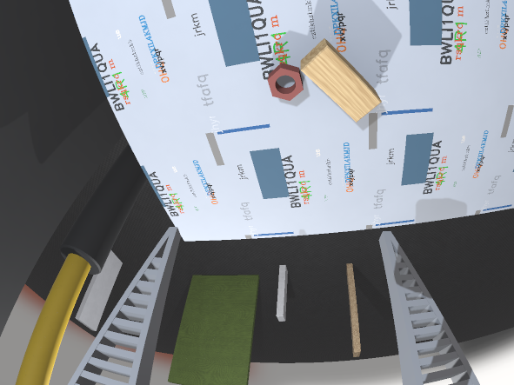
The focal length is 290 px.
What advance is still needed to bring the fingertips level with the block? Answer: 12.2 centimetres
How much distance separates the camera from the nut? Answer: 23.5 centimetres
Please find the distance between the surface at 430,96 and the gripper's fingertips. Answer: 19.6 centimetres
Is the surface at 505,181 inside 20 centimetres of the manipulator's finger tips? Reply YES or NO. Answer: NO
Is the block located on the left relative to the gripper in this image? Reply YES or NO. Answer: NO
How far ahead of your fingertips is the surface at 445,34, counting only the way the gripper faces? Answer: 14.6 centimetres
